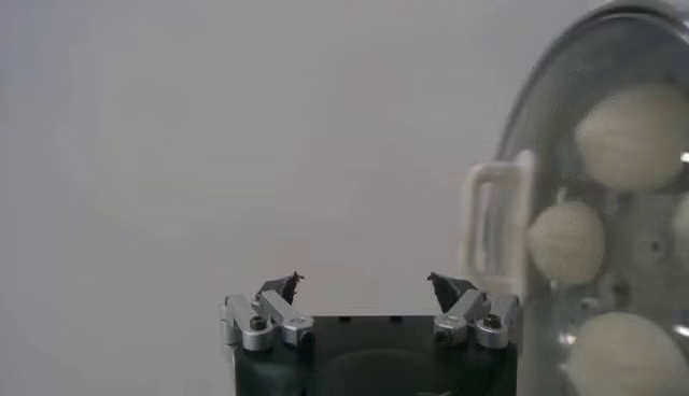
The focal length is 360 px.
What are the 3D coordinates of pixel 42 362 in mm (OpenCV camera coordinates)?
(-521, 278, 602)

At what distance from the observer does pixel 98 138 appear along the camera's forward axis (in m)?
0.58

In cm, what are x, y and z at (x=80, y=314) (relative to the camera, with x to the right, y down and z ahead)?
(-44.9, 19.4, 59.1)

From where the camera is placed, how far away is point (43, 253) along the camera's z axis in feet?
1.96

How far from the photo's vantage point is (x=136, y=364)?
1.925 feet

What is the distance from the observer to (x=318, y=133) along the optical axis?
56.1cm

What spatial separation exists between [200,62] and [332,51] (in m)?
0.21

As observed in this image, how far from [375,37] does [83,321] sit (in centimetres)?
67.3

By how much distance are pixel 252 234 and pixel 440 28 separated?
441 mm

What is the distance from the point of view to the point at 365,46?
1.828 feet

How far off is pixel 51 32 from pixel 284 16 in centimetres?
37.9

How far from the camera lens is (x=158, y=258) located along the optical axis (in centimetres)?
56.9

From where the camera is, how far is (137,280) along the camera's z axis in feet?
1.89

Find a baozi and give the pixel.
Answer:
[567,242]

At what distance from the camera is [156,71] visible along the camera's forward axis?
556mm
